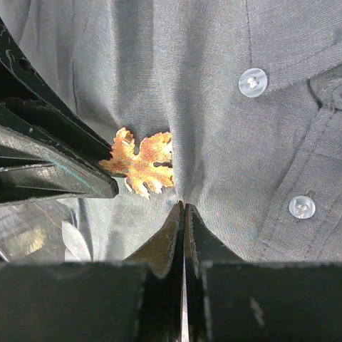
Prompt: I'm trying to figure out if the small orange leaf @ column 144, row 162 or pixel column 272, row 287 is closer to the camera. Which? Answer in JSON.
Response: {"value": "pixel column 272, row 287"}

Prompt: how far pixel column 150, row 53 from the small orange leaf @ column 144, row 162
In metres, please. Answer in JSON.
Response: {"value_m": 0.061}

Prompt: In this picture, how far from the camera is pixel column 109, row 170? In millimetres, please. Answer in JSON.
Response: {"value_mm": 173}

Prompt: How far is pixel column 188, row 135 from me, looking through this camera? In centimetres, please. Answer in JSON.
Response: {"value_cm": 14.6}

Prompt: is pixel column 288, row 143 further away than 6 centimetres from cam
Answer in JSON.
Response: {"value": true}

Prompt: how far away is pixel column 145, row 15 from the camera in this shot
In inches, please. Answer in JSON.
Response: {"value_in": 5.6}

